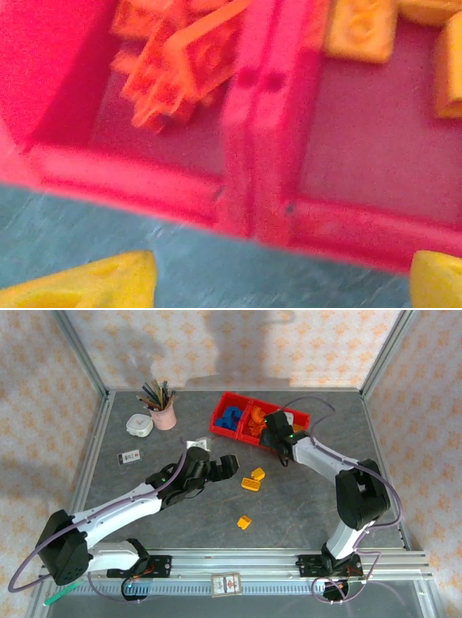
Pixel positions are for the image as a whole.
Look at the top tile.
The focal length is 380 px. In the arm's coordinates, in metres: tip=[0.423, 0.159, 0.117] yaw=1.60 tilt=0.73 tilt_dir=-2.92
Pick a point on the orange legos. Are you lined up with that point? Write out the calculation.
Orange legos: at (172, 22)
Spot straight below the gripper: (310, 252)
Offset right in the picture: about -0.069 m
Offset up in the picture: about 0.111 m
Picture right, in the arm's axes = (cos(yaw), sin(yaw)) = (cos(1.60), sin(1.60)) = (-0.029, 1.000)
Picture up, in the arm's axes = (-sin(yaw), cos(yaw)) = (-1.000, -0.029)
Move = offset right * picture right + offset up * picture up = -0.069 * (-0.029, 1.000) + 0.111 * (-1.000, -0.029) = (-0.109, -0.072) m
New position = tip + move = (0.423, 0.159) + (-0.109, -0.072) = (0.314, 0.087) m
Length of the move = sqrt((-0.109)^2 + (-0.072)^2) = 0.131 m
Lined up (within 0.02 m)? 0.131 >= 0.02, so no
